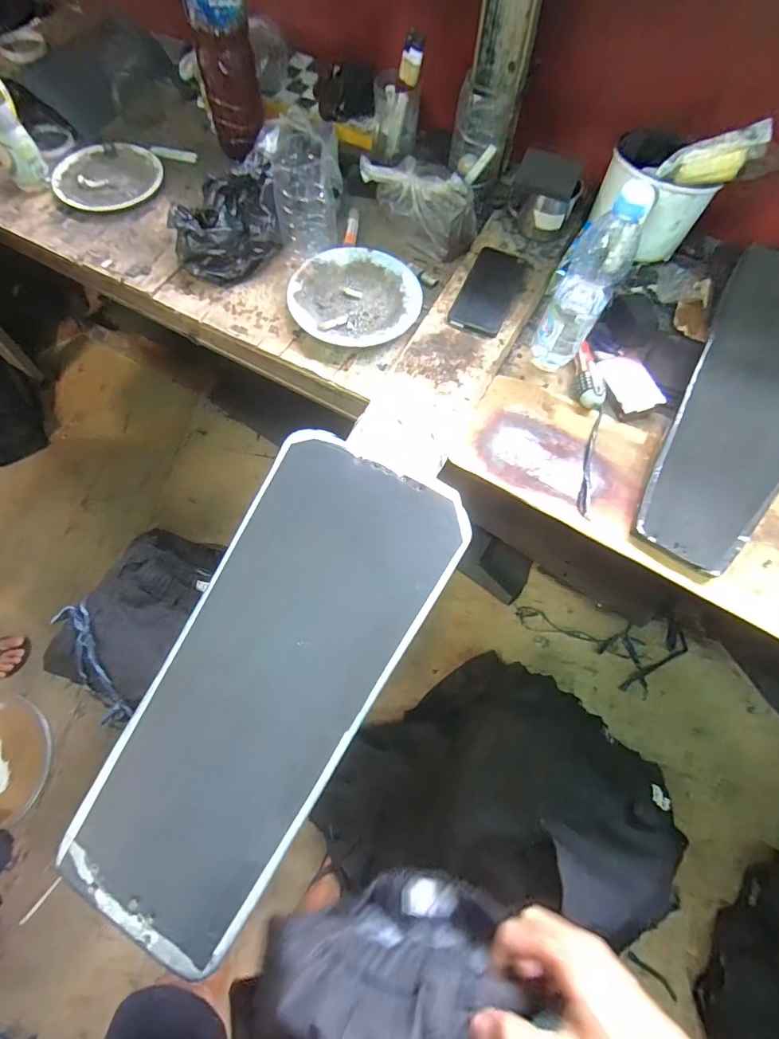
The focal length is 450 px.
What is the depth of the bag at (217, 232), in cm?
67.6
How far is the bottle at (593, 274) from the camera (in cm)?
56.7
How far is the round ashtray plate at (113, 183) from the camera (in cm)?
77.3
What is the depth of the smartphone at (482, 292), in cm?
69.5
